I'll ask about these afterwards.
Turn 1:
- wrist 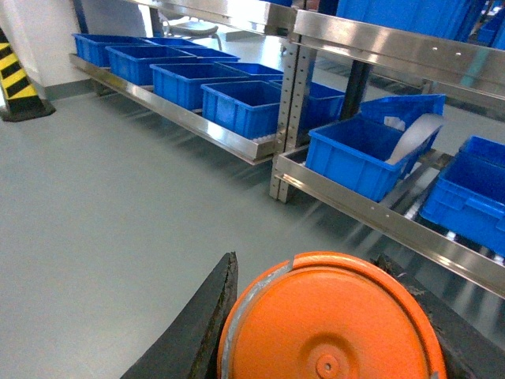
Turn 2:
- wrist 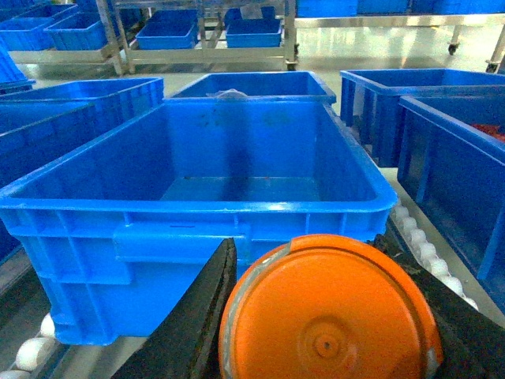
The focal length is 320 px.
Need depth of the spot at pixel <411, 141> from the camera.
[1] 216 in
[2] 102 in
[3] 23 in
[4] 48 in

3

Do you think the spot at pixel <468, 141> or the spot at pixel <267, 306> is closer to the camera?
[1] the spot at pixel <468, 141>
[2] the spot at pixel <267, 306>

2

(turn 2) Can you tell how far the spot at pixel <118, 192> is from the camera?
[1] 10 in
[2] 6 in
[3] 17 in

3

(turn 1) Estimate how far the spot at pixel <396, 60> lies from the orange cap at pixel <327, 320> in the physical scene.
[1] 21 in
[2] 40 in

2

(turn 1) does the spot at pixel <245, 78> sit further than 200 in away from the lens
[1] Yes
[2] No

2

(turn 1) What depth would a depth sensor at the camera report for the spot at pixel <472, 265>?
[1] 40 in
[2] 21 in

1

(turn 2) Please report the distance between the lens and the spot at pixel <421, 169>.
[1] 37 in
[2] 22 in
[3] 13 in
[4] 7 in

2

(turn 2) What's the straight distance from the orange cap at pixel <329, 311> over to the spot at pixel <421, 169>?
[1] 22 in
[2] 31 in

1

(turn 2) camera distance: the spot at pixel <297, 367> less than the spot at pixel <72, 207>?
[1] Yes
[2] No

1

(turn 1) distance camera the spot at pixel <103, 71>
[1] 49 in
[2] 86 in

2

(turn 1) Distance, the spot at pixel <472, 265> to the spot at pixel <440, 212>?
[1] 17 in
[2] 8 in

2

